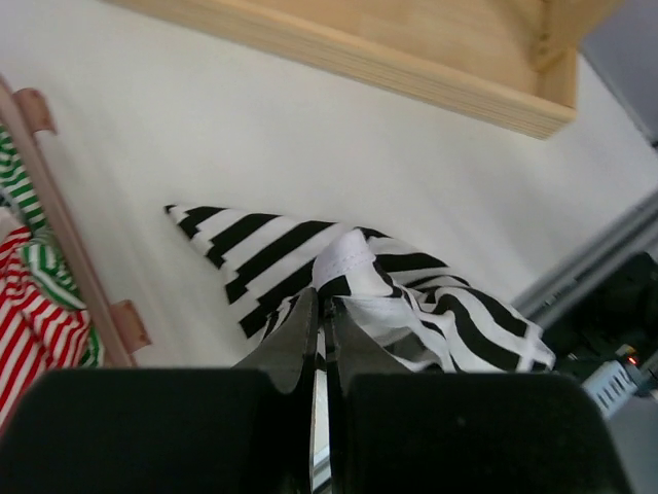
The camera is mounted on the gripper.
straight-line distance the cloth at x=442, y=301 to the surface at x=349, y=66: 0.292m
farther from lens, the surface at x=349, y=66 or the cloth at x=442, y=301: the surface at x=349, y=66
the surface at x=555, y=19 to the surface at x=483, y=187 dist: 0.274m
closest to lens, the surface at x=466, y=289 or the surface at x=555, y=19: the surface at x=466, y=289
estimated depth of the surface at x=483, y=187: 0.491m
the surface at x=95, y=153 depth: 0.412m
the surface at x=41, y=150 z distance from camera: 0.301m
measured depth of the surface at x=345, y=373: 0.076m
